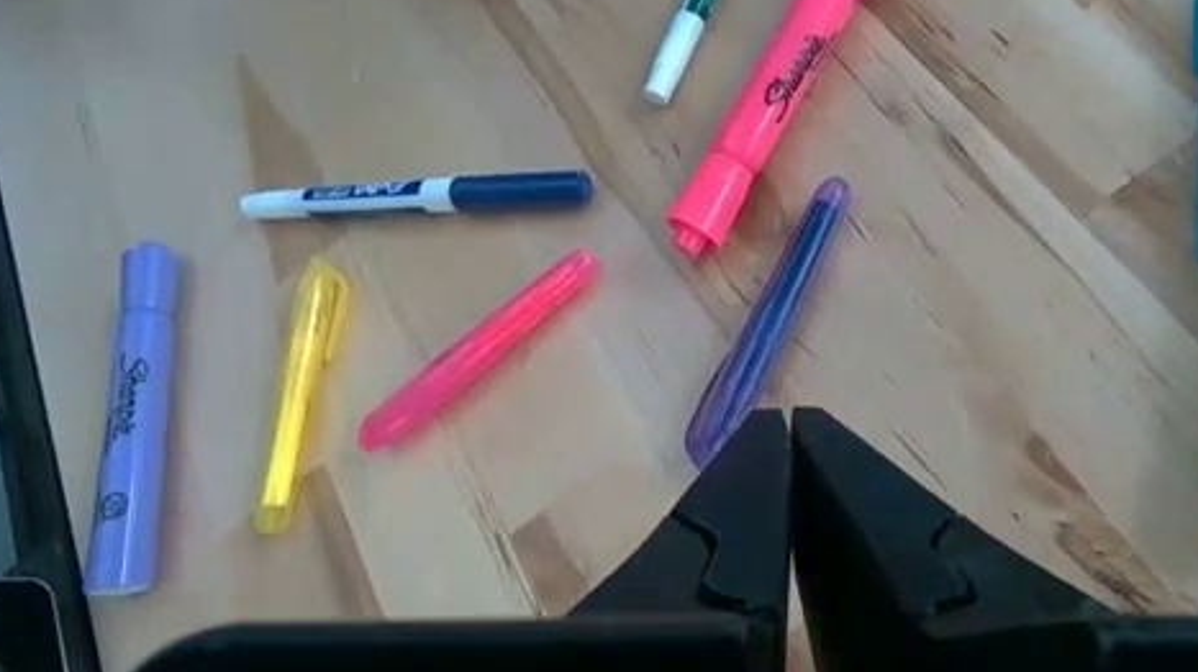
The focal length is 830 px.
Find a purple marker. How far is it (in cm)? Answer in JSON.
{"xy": [121, 568], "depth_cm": 25.1}
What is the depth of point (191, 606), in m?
0.256
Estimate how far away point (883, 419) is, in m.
0.215
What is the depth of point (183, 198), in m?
0.319
